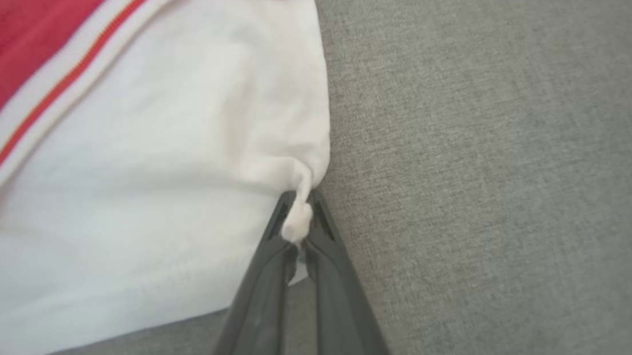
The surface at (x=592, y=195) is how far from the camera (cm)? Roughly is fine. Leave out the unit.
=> 10
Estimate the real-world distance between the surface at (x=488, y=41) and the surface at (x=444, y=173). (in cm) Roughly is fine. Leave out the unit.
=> 6
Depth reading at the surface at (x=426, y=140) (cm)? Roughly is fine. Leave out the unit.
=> 10
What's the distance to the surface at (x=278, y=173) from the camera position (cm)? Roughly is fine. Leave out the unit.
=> 10
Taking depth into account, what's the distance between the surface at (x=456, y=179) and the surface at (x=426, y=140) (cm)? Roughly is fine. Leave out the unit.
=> 2
